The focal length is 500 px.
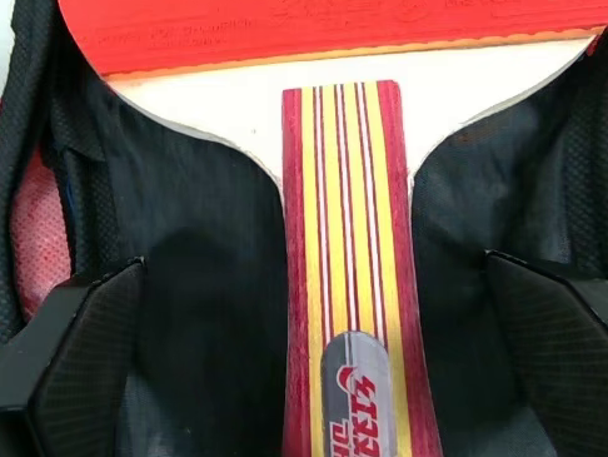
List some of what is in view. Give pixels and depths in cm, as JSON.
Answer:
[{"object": "table tennis paddle", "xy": [343, 1], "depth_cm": 11.2}]

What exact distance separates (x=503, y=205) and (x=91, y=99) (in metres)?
0.104

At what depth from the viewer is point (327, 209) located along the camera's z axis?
98mm

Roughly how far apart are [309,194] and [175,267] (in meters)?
0.037

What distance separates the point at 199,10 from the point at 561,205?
0.092m

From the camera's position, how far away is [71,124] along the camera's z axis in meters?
0.118

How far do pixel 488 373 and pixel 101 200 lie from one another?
0.311ft

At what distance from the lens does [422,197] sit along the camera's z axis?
0.113 m

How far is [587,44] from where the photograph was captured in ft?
0.358

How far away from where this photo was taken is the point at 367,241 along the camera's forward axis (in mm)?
95

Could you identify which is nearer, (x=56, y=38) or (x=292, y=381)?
(x=292, y=381)

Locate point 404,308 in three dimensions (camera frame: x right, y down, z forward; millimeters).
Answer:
(18, 15, 91)

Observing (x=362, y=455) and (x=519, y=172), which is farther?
(x=519, y=172)

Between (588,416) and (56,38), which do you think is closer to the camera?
(588,416)

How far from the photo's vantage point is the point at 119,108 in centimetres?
12.1

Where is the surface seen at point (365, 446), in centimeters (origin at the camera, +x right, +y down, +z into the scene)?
(1.0, 3.5, 7.9)

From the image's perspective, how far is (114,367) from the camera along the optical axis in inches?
3.18

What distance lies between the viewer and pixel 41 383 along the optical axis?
5.9cm
